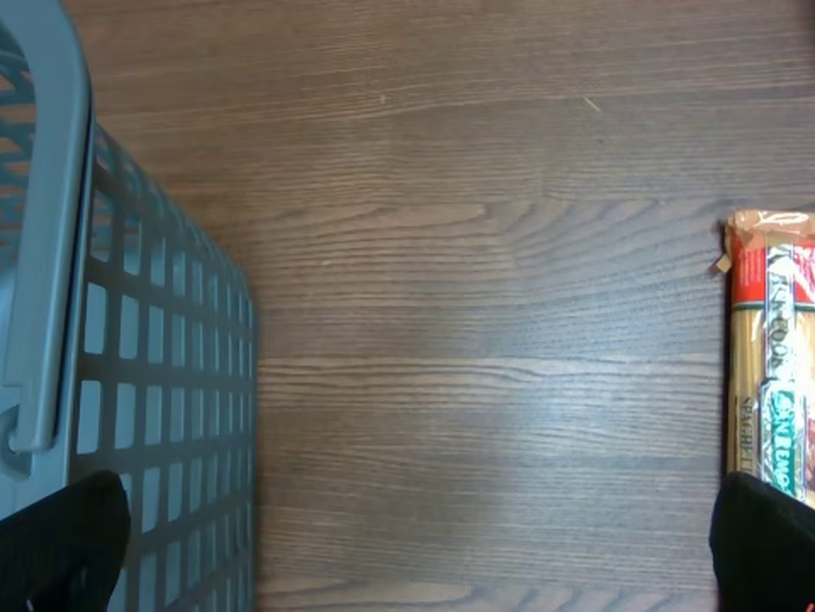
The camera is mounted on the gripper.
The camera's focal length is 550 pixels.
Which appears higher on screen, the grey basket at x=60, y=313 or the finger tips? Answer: The grey basket at x=60, y=313.
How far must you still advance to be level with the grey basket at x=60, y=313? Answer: 6.9 cm.
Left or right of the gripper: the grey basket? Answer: Left.
